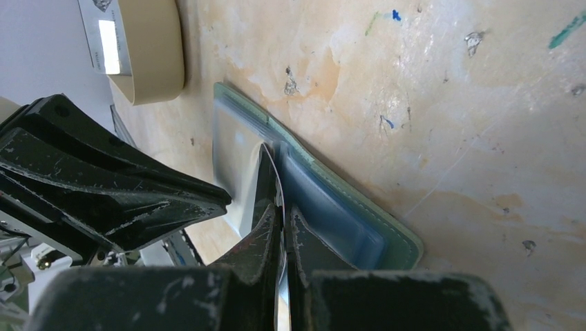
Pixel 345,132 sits 12.3 cm from the camera.
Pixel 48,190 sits 16.8 cm from the camera.
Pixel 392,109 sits 10.2 cm from the camera.
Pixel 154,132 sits 41.5 cm from the camera.
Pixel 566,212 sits 7.1 cm from the camera.
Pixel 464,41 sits 7.9 cm from the camera.
